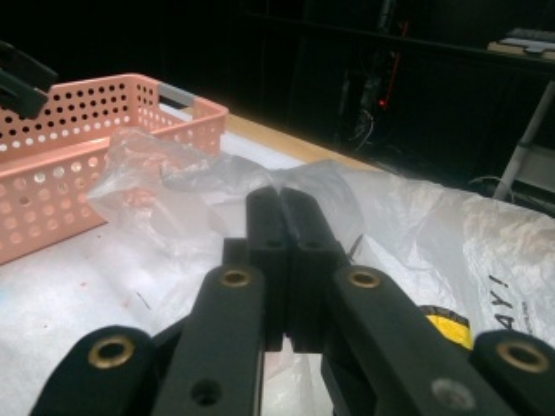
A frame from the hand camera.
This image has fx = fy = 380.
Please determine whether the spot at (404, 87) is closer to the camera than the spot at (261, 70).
no
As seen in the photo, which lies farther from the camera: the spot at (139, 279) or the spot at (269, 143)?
spot at (269, 143)
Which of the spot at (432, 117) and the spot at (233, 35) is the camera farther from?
spot at (432, 117)
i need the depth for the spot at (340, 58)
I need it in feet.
5
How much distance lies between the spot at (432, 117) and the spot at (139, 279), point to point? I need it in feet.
6
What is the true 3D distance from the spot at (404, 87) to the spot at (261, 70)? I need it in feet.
3
